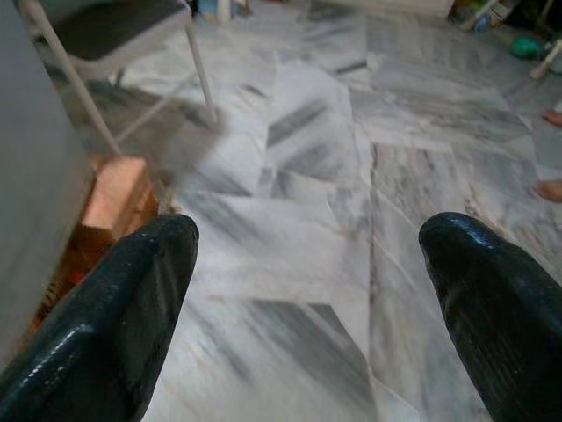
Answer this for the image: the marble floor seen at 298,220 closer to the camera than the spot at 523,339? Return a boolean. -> false
